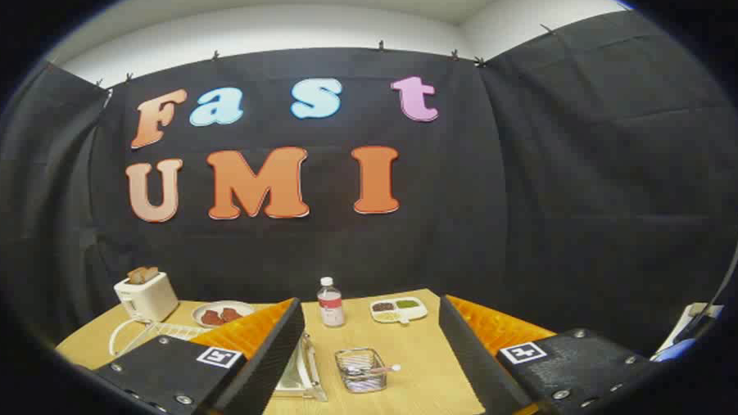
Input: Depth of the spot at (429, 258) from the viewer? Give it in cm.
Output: Approx. 96.7 cm.
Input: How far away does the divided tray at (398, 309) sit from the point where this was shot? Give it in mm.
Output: Approx. 791 mm.
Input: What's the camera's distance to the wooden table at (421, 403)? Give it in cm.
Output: Approx. 36.7 cm.
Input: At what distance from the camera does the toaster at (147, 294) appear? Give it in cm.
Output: Approx. 55.6 cm.
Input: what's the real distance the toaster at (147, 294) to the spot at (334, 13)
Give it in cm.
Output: Approx. 173.4 cm.
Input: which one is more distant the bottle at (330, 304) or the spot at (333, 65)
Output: The spot at (333, 65).
